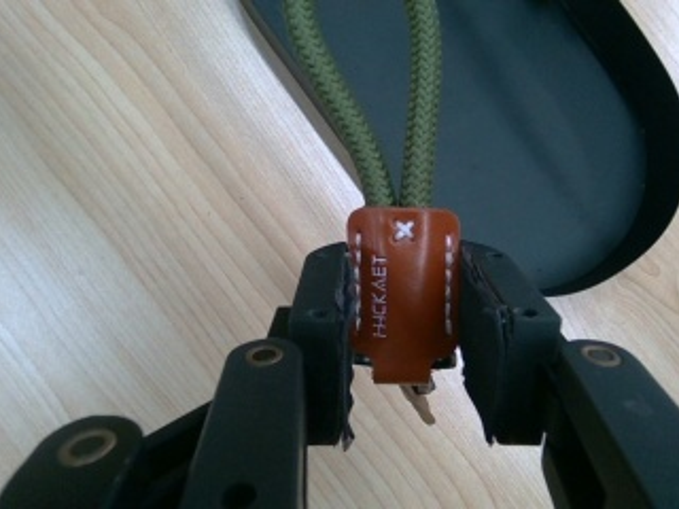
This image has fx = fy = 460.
the surface at (556, 338) range from camera ... 7 centimetres
the surface at (573, 355) camera range ... 7 centimetres
viewer distance to the surface at (54, 47) ... 25 centimetres
